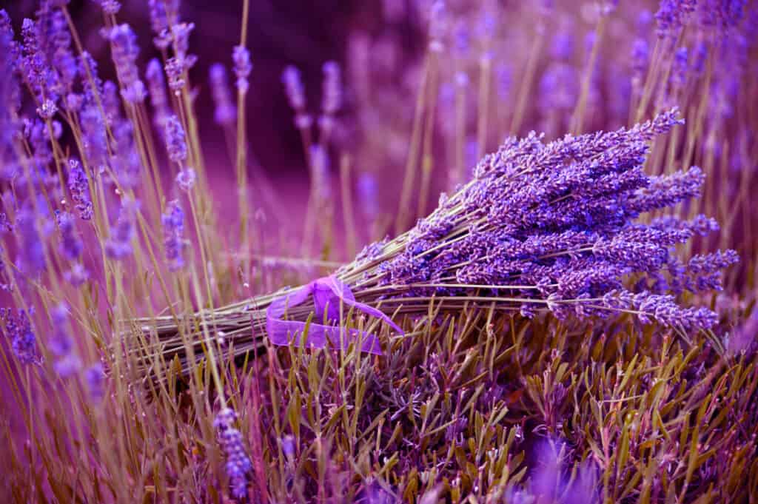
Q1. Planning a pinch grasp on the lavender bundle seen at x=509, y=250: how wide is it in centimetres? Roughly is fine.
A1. 11 cm

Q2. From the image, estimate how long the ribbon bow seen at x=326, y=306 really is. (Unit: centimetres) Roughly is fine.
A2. 9 cm

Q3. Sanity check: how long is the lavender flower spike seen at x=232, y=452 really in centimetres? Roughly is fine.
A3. 5 cm

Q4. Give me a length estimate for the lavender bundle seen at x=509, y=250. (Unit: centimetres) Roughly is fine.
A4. 38 cm

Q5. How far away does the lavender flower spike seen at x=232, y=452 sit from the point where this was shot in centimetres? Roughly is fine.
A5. 45 cm

